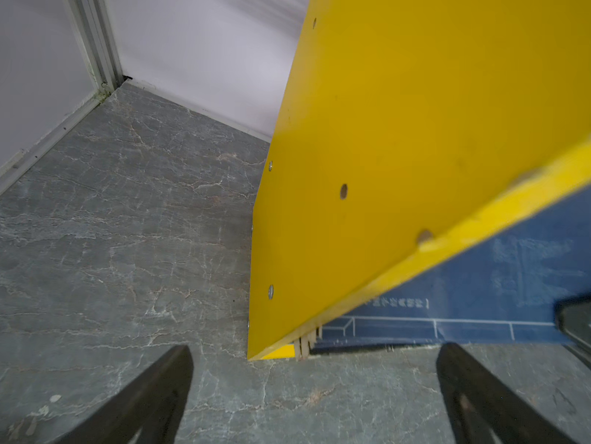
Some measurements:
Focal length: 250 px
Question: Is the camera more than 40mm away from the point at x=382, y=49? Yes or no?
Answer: yes

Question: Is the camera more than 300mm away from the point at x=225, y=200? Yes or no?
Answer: yes

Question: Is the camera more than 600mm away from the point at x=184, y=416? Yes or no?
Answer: no

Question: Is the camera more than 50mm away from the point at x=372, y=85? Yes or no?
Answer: yes

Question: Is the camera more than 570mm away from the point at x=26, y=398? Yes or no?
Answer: no

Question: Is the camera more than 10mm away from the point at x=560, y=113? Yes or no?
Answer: yes

